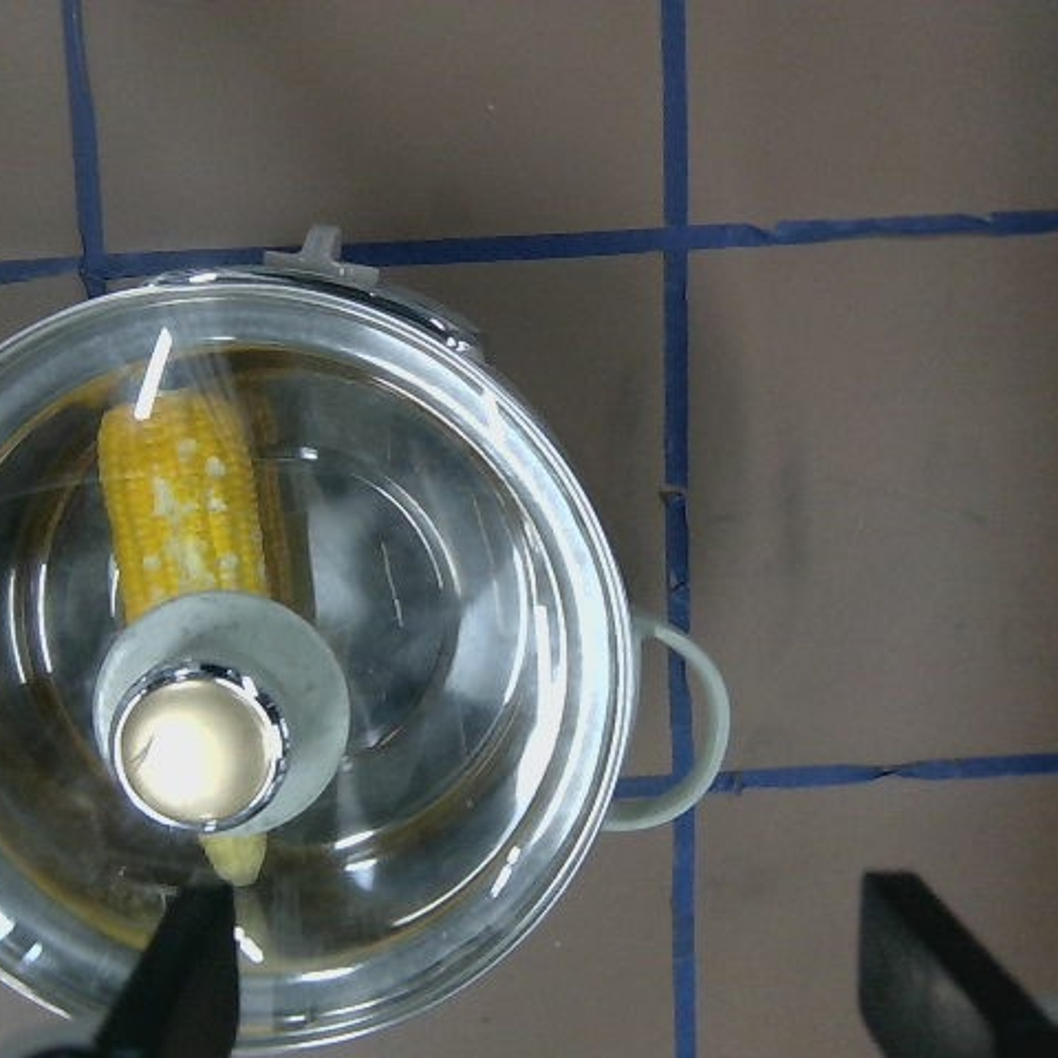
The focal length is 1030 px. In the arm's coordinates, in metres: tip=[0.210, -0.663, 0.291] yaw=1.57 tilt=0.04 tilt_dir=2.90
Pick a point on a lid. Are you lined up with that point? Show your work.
Lid: at (417, 640)
Going straight down, the gripper lands at: (493, 636)
Offset right in the image ≈ -0.029 m
Offset up in the image ≈ -0.002 m
Image right, in the arm's axes = (cos(yaw), sin(yaw)) = (cos(1.57), sin(1.57)) = (0.001, 1.000)
Image up, in the arm's axes = (-sin(yaw), cos(yaw)) = (-1.000, 0.001)
Move = offset right × image right + offset up × image up = -0.029 × (0.001, 1.000) + (-0.002) × (-1.000, 0.001) = (0.002, -0.029) m
Goal = tip + move = (0.210, -0.663) + (0.002, -0.029) = (0.212, -0.692) m
Length of the move = √(0.002² + (-0.029)²) = 0.029 m
Lined up (within 0.02 m)? 0.029 ≥ 0.02, so no
